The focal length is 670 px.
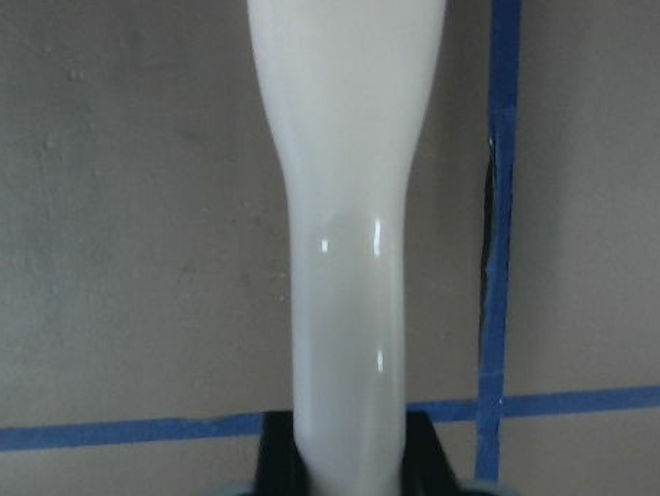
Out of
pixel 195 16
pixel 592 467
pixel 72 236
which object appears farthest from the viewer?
pixel 592 467

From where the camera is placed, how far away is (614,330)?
26.4 centimetres

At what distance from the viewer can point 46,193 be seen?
0.23 metres

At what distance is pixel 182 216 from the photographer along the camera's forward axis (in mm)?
234

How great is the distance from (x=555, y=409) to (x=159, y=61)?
0.660 feet

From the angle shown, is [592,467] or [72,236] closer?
[72,236]

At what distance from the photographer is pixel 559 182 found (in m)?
0.24

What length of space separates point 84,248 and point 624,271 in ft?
0.65

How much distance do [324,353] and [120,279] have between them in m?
0.14

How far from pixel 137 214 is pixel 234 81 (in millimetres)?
58

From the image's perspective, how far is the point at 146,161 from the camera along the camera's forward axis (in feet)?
0.74

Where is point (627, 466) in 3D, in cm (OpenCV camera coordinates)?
(12.3, 9.0, 28.7)

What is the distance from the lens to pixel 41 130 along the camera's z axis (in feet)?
0.72

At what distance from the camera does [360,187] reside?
118mm

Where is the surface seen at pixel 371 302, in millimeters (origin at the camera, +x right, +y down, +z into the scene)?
(7, 10, 121)

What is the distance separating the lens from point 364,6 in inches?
4.39

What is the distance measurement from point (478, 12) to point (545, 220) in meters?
0.08

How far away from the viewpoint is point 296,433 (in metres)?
0.13

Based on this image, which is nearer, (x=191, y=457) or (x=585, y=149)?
(x=585, y=149)

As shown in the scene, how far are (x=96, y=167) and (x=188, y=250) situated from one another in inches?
1.71

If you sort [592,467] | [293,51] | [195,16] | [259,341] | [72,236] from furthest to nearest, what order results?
[592,467], [259,341], [72,236], [195,16], [293,51]

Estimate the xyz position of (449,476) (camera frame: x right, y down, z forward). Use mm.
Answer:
(23, 43, 131)

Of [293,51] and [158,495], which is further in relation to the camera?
[158,495]
